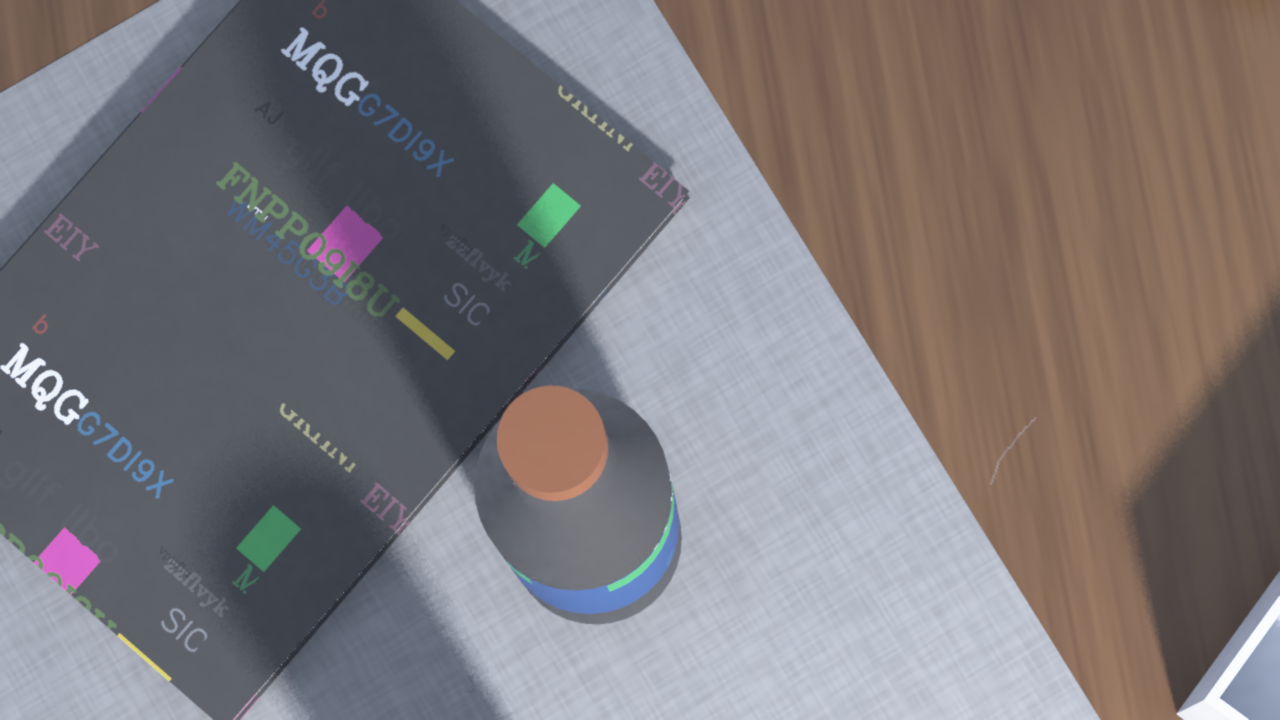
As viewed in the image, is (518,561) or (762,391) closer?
(518,561)

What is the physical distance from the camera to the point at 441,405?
3.565 feet

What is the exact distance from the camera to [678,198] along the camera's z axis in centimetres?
109.6

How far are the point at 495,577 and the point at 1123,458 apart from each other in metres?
0.223

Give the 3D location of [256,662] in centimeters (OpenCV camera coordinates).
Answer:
(-13.2, 10.4, 107.3)

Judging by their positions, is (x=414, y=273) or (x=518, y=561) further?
(x=414, y=273)

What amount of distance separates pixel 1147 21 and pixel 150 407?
14.95 inches

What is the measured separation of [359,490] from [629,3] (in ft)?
0.661

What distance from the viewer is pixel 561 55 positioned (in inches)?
44.06

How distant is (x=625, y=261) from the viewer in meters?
1.093

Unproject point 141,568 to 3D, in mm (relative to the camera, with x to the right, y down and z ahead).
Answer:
(-173, 72, 1081)

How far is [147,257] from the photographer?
110.0 centimetres

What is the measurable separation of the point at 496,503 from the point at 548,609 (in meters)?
0.155

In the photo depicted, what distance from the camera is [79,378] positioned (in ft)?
3.588

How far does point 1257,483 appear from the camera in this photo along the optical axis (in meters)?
1.082

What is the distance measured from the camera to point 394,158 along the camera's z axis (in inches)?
43.42

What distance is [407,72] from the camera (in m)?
1.108

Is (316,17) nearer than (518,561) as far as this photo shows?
No

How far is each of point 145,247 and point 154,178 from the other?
0.99 inches

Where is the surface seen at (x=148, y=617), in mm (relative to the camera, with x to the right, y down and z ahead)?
(-170, 89, 1078)

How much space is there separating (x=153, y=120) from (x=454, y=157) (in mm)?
109
